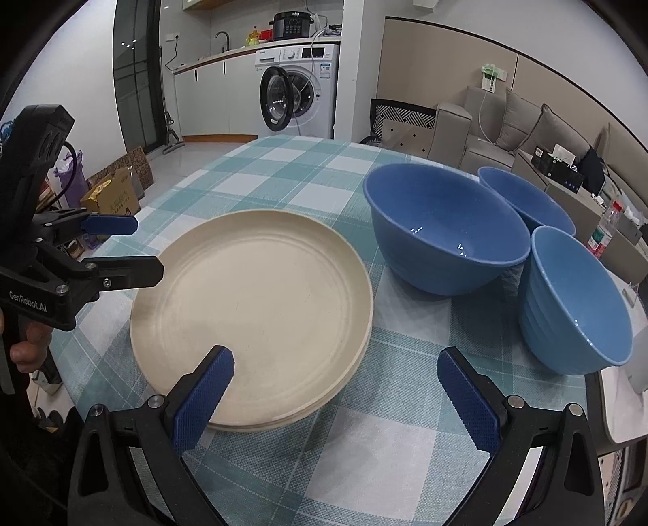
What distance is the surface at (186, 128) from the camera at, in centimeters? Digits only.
191.6
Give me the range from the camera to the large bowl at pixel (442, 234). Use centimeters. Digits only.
27.0
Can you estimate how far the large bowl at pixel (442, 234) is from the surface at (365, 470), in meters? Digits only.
0.251
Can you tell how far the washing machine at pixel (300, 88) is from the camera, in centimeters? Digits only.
126.7
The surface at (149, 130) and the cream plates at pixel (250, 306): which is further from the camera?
surface at (149, 130)
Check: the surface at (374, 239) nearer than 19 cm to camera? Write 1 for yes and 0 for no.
0
